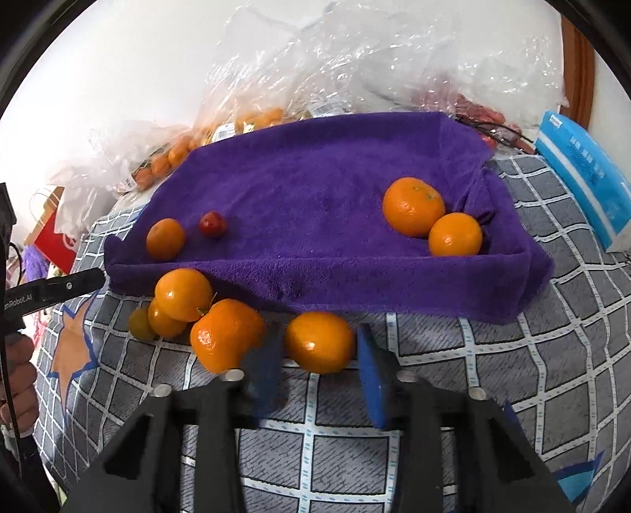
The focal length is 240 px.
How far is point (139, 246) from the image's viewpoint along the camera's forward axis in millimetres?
192

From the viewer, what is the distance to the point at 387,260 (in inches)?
4.41

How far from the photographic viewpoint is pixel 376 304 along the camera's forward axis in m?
0.127

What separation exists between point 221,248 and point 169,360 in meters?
0.099

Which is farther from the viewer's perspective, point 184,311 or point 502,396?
point 184,311

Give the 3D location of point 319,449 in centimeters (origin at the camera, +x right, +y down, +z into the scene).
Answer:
(-0.1, 8.9, 9.7)

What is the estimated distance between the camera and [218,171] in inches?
10.59

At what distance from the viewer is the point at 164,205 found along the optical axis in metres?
0.228

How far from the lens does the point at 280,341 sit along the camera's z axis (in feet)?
0.343

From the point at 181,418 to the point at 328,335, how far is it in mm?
69

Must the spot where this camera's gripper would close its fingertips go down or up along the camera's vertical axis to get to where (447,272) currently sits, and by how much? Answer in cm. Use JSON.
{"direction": "up", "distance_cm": 3.4}

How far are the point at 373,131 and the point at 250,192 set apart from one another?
0.147 metres

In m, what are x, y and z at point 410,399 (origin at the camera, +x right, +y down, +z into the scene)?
(0.028, 0.041, 0.065)

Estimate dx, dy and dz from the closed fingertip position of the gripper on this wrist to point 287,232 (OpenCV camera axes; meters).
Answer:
(-0.027, -0.064, 0.054)

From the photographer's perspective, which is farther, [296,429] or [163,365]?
[163,365]

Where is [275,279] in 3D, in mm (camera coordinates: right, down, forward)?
(-24, 6, 127)

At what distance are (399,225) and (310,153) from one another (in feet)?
0.521

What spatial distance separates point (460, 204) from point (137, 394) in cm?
27.6

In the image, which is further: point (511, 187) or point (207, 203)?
point (207, 203)

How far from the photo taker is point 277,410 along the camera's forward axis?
4.47 inches

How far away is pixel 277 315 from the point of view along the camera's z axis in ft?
0.482

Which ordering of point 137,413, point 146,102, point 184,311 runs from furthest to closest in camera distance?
point 146,102, point 184,311, point 137,413

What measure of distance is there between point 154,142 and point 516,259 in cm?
47.2

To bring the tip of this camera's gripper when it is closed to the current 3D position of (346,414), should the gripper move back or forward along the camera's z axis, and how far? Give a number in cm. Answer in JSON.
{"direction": "back", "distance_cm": 2.3}

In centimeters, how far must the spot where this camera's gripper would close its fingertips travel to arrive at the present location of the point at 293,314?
2.6

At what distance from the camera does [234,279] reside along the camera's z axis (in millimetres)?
134

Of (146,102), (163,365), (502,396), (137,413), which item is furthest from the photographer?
(146,102)
